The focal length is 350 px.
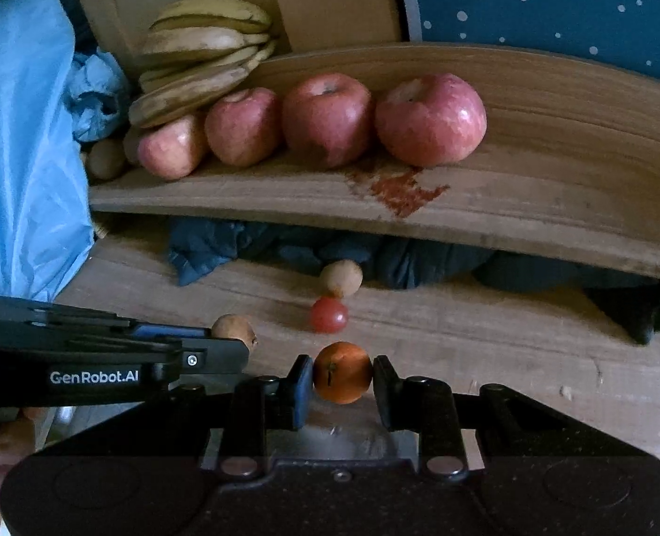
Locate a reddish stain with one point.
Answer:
(400,190)

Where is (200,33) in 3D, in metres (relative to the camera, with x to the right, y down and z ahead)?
(-0.097, -0.173, 0.204)

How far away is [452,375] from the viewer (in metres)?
0.197

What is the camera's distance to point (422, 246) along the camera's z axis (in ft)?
0.715

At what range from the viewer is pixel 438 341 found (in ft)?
0.704

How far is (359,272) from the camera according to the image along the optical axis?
24.2cm

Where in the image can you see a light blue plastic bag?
[15,145]

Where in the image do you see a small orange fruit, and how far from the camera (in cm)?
(342, 373), 13.9 cm

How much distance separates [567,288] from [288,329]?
0.205m

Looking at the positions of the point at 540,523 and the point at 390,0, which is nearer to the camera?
the point at 540,523

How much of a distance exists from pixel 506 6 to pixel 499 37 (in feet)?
0.083

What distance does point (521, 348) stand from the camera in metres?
0.195

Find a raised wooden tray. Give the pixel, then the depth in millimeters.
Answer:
[550,201], 177 millimeters

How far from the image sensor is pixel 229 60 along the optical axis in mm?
237

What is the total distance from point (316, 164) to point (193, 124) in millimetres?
124

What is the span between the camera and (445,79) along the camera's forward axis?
180mm

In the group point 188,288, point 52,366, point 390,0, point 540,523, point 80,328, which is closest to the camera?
point 540,523

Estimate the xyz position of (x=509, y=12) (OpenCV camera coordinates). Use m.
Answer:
(0.116, -0.170, 0.163)

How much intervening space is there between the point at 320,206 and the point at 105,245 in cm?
33.3

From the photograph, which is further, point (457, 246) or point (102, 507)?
point (457, 246)

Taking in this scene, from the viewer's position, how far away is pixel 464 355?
0.668 ft
